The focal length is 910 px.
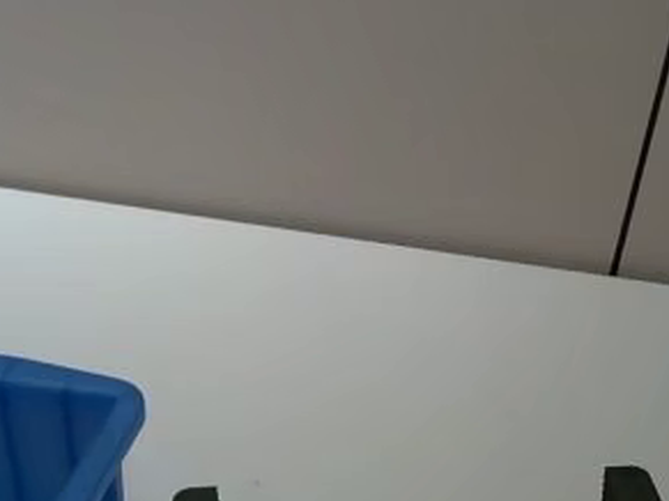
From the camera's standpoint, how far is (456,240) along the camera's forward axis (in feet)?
1.833

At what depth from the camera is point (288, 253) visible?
0.539 meters

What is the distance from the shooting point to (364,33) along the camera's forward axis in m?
0.506

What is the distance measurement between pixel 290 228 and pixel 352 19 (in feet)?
0.457

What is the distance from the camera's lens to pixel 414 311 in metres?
0.499

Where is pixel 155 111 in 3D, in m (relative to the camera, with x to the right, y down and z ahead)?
(-0.107, -0.083, 0.552)

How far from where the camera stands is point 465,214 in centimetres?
55.0

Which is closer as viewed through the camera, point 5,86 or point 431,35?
point 431,35

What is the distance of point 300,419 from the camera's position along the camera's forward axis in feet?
1.380

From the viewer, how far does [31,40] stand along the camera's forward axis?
54.3 centimetres

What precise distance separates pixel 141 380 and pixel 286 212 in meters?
0.169

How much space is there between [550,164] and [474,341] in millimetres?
120

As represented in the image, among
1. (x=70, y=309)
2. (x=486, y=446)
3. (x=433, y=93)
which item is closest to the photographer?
(x=486, y=446)

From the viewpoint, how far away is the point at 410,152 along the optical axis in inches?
21.11

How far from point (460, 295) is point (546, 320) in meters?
0.050

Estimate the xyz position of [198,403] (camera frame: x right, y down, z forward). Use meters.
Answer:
(-0.063, 0.072, 0.426)

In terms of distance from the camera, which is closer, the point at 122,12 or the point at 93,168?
the point at 122,12

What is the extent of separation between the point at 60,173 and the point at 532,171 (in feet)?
0.964

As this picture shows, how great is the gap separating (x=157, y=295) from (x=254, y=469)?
0.141m

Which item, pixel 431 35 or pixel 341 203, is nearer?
pixel 431 35

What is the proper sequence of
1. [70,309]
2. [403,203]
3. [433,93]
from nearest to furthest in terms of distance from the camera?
[70,309] → [433,93] → [403,203]

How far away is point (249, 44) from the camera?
521mm

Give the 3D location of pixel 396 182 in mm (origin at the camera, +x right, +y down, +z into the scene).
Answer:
(38, -41, 547)
